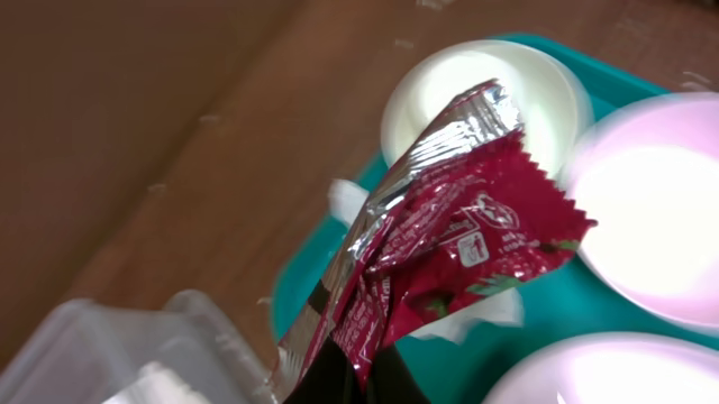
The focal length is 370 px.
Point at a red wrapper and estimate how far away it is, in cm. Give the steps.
Pixel: (488, 229)
Edge pixels: (350, 303), (552, 182)
Size in the image = √((552 - 350)² + (303 - 182)²) = 235 px
True size ≈ 5.4 cm
Distance from the camera = focal length · true size / size in the image = 370 · 5.4 / 235 = 8.5 cm
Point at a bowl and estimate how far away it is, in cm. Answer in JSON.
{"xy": [545, 88], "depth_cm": 21.9}
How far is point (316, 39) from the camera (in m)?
0.37
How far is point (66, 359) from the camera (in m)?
0.28
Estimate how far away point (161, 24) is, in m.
0.31
